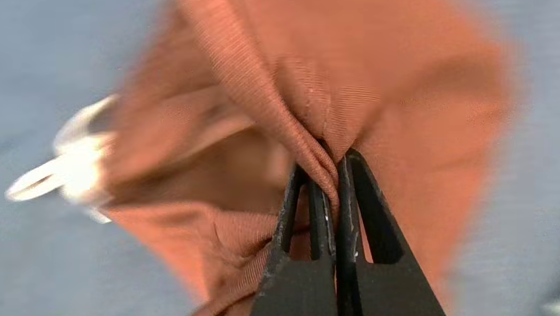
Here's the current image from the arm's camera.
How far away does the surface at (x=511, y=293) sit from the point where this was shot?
21.3cm.
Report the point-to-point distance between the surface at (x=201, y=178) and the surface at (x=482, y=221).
18.3cm.
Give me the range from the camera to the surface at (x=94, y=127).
21.1cm.
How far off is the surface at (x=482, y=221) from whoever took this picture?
22.1cm.
